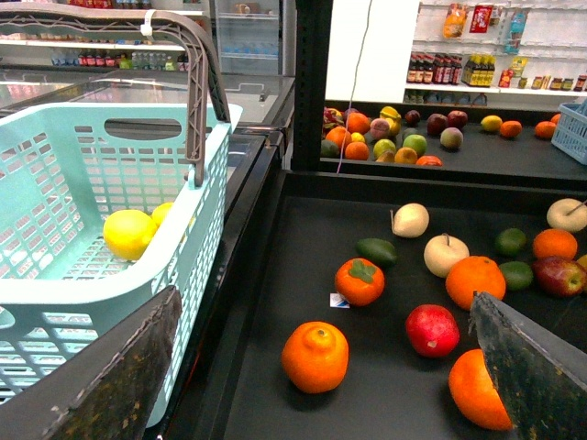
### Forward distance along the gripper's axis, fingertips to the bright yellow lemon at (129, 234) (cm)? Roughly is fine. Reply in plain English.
Approx. 31 cm.

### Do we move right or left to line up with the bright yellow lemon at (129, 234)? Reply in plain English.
Hmm, left.

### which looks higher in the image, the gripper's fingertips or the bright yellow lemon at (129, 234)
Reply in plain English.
The bright yellow lemon at (129, 234) is higher in the image.

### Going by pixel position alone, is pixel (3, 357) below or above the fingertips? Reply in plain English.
In the picture, pixel (3, 357) is below the fingertips.

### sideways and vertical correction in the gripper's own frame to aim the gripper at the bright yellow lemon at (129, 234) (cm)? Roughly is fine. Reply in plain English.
Move the gripper 21 cm left and 17 cm down.

